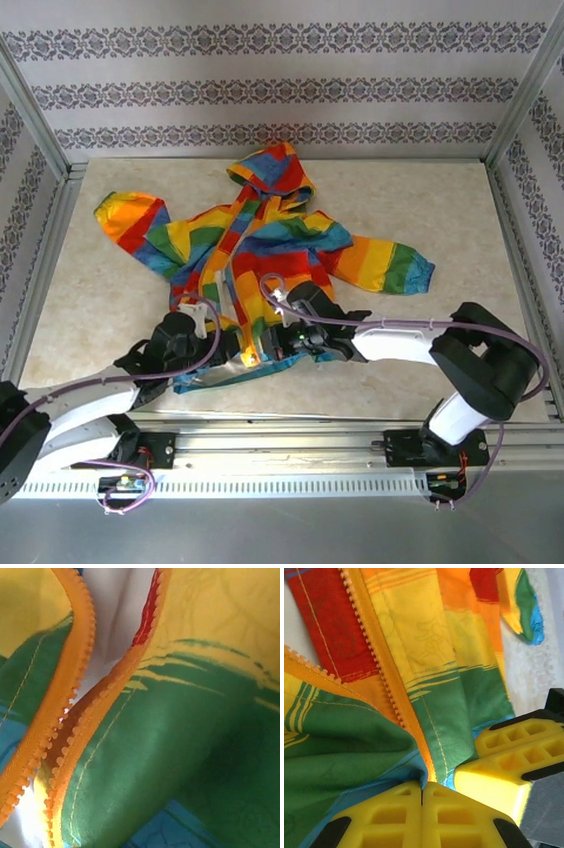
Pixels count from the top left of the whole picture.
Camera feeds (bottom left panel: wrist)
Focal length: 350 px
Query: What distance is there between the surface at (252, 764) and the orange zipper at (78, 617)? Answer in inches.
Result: About 3.1 inches
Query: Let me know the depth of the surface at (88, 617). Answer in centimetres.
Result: About 13.2 centimetres
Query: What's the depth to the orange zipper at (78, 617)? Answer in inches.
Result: About 5.1 inches
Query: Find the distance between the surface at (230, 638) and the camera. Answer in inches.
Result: About 3.5 inches
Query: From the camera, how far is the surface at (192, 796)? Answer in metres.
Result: About 0.107 metres
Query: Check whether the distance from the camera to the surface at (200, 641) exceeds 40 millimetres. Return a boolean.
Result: True
